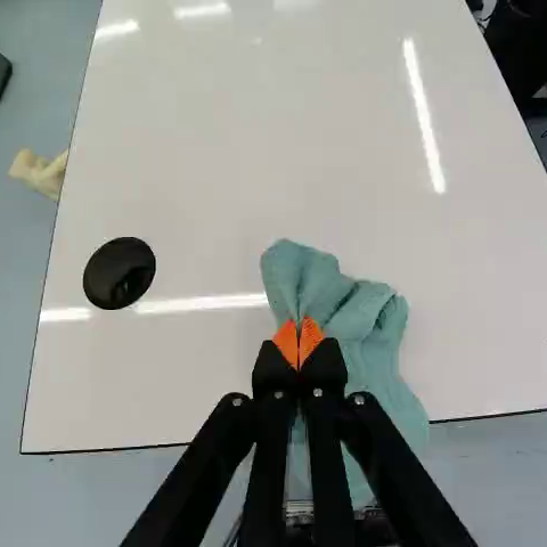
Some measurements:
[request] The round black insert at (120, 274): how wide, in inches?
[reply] Measured across, the round black insert at (120, 274) comes to 3 inches.
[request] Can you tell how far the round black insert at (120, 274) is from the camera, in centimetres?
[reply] The camera is separated from the round black insert at (120, 274) by 29 centimetres.
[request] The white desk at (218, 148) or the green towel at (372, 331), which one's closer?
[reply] Of the green towel at (372, 331) and the white desk at (218, 148), nearest the camera position is the green towel.
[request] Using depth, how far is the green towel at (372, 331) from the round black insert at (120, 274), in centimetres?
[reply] The vector from the green towel at (372, 331) to the round black insert at (120, 274) has a length of 27 centimetres.
